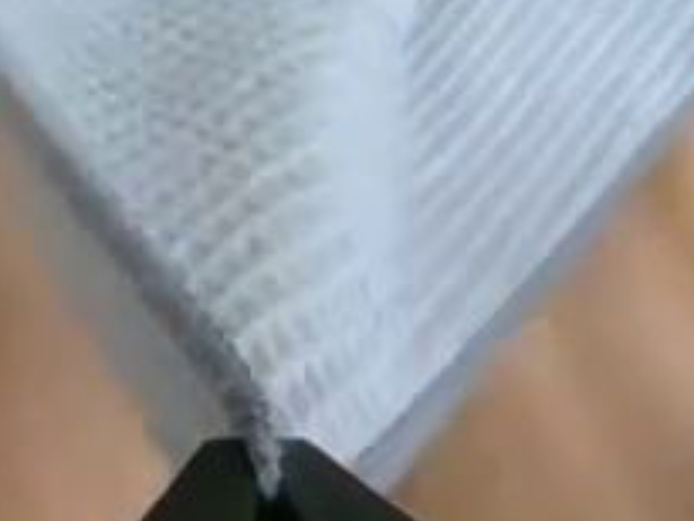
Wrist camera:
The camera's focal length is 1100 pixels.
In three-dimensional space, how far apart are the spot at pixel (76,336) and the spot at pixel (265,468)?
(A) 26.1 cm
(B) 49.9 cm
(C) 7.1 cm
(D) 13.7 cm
A
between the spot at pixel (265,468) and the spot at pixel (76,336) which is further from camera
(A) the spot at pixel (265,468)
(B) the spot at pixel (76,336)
B
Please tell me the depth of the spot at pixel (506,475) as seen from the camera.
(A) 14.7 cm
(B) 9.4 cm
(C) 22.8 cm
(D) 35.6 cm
D
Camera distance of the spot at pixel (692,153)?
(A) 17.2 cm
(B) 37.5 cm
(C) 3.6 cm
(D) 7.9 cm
B
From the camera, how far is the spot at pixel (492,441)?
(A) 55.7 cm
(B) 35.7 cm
B
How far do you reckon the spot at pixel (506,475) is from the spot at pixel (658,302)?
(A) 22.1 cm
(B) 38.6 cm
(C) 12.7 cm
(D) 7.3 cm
D
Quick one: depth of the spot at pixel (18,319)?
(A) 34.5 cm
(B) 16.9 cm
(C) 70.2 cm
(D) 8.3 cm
A
